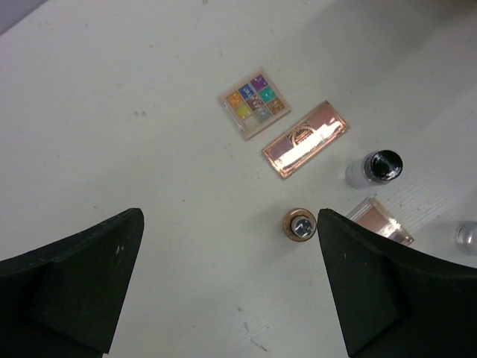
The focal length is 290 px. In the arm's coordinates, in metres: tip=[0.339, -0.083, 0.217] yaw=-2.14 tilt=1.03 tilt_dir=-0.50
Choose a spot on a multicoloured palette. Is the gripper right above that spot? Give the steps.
Multicoloured palette: at (253, 103)
Spot straight below the gripper: (256, 219)
Offset right in the picture: about -0.002 m
Offset up in the picture: about 0.150 m
Picture right, in the arm's axes = (cos(yaw), sin(yaw)) = (cos(-2.14), sin(-2.14)) = (-0.539, -0.842)
Picture up, in the arm's axes = (-sin(yaw), cos(yaw)) = (0.842, -0.539)
Move = offset right * picture right + offset up * picture up = -0.002 * (-0.539, -0.842) + 0.150 * (0.842, -0.539) = (0.127, -0.079) m
New position = tip + move = (0.339, -0.083) + (0.127, -0.079) = (0.466, -0.162) m
Distance to move = sqrt(0.127^2 + (-0.079)^2) = 0.150 m
Lined up (within 0.02 m)? 0.150 >= 0.02, so no
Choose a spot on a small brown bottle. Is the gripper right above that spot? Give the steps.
Small brown bottle: at (299, 224)
Spot straight below the gripper: (256, 219)
Offset right in the picture: about 0.046 m
Offset up in the picture: about -0.006 m
Picture right, in the arm's axes = (cos(yaw), sin(yaw)) = (cos(-2.14), sin(-2.14)) = (-0.539, -0.842)
Picture up, in the arm's axes = (-sin(yaw), cos(yaw)) = (0.842, -0.539)
Move = offset right * picture right + offset up * picture up = 0.046 * (-0.539, -0.842) + (-0.006) * (0.842, -0.539) = (-0.030, -0.035) m
New position = tip + move = (0.339, -0.083) + (-0.030, -0.035) = (0.309, -0.118) m
Distance to move = sqrt((-0.030)^2 + (-0.035)^2) = 0.046 m
Lined up (within 0.02 m)? 0.046 >= 0.02, so no
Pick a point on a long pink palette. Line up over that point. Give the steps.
Long pink palette: at (305, 139)
Spot straight below the gripper: (256, 219)
Offset right in the picture: about 0.063 m
Offset up in the picture: about 0.101 m
Picture right, in the arm's axes = (cos(yaw), sin(yaw)) = (cos(-2.14), sin(-2.14)) = (-0.539, -0.842)
Picture up, in the arm's axes = (-sin(yaw), cos(yaw)) = (0.842, -0.539)
Move = offset right * picture right + offset up * picture up = 0.063 * (-0.539, -0.842) + 0.101 * (0.842, -0.539) = (0.051, -0.107) m
New position = tip + move = (0.339, -0.083) + (0.051, -0.107) = (0.390, -0.190) m
Distance to move = sqrt(0.051^2 + (-0.107)^2) = 0.119 m
Lined up already (within 0.02 m)? 0.119 >= 0.02, so no
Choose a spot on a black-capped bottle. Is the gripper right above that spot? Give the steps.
Black-capped bottle: at (381, 166)
Spot straight below the gripper: (256, 219)
Offset right in the picture: about 0.124 m
Offset up in the picture: about 0.048 m
Picture right, in the arm's axes = (cos(yaw), sin(yaw)) = (cos(-2.14), sin(-2.14)) = (-0.539, -0.842)
Picture up, in the arm's axes = (-sin(yaw), cos(yaw)) = (0.842, -0.539)
Move = offset right * picture right + offset up * picture up = 0.124 * (-0.539, -0.842) + 0.048 * (0.842, -0.539) = (-0.026, -0.130) m
New position = tip + move = (0.339, -0.083) + (-0.026, -0.130) = (0.313, -0.213) m
Distance to move = sqrt((-0.026)^2 + (-0.130)^2) = 0.133 m
Lined up (within 0.02 m)? 0.133 >= 0.02, so no
